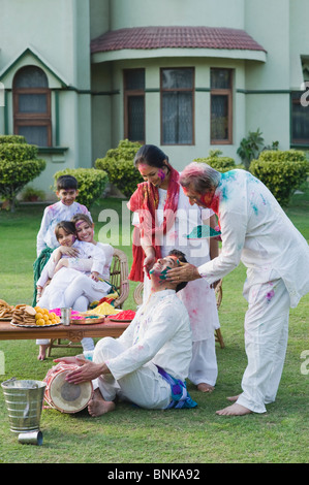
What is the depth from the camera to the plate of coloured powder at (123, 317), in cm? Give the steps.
Opposite edges: (108, 316), (134, 315)
True span across the line of sight ≈ 21.6 cm
Span in pixels = √((134 − 108)² + (316 − 315)²) = 26 px
Focal length ≈ 780 px
Depth = focal length × true span / span in pixels = 780 × 21.6 / 26 = 648.0 cm
